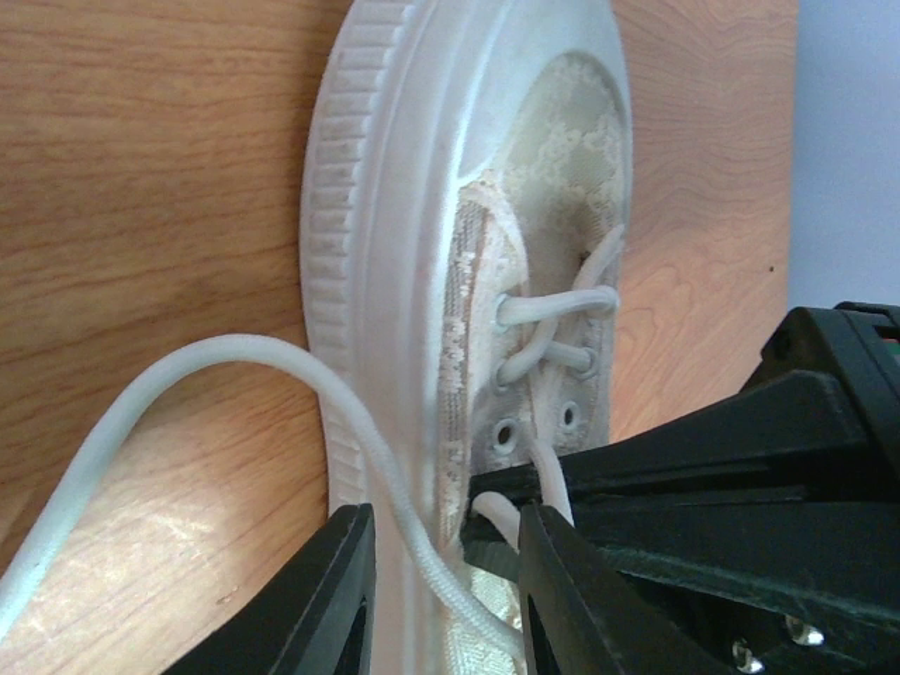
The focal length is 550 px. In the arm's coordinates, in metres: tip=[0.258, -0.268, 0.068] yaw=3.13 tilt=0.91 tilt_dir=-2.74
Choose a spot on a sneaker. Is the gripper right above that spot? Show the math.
Sneaker: at (535, 184)
Spot straight below the gripper: (382, 512)
Offset right in the image ≈ 0.059 m
Offset up in the image ≈ 0.069 m
Image right, in the arm's axes = (cos(yaw), sin(yaw)) = (cos(3.13), sin(3.13)) = (-1.000, 0.012)
Image up, in the arm's axes = (-sin(yaw), cos(yaw)) = (-0.012, -1.000)
Move = offset right × image right + offset up × image up = 0.059 × (-1.000, 0.012) + 0.069 × (-0.012, -1.000) = (-0.060, -0.068) m
Goal = tip + move = (0.258, -0.268) + (-0.060, -0.068) = (0.198, -0.336) m
Distance to move = √((-0.060)² + (-0.068)²) = 0.091 m
Lined up (within 0.02 m)? 0.091 ≥ 0.02, so no
